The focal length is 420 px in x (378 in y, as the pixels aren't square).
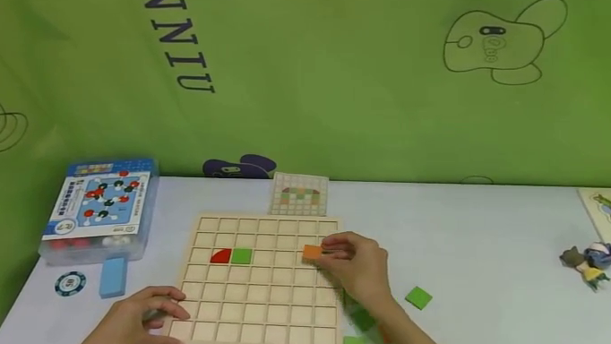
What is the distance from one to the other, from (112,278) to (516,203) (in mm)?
595

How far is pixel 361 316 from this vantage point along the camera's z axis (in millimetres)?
504

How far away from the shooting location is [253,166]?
2.241ft

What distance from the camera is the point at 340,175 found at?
0.677 m

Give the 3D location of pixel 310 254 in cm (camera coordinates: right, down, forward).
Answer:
(0.7, 12.3, 55.2)

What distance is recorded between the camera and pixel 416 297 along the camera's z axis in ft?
1.717

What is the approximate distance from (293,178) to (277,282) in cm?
20.7

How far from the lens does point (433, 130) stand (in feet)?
1.934

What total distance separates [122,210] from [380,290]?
38.1cm

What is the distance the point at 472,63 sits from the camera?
0.501 m

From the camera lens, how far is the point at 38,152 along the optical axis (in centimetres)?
60.1

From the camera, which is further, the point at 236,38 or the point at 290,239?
the point at 290,239

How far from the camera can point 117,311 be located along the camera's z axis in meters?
0.445

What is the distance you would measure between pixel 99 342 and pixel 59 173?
1.108ft

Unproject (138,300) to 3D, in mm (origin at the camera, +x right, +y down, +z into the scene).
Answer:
(-194, 165, 467)

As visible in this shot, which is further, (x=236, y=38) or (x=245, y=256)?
(x=245, y=256)

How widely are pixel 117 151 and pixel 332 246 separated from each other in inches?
15.64

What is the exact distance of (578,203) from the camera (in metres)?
0.626

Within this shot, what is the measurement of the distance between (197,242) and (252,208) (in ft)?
0.326

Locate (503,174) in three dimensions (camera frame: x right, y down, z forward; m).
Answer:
(0.303, 0.005, 0.648)

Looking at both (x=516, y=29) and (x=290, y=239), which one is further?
(x=290, y=239)
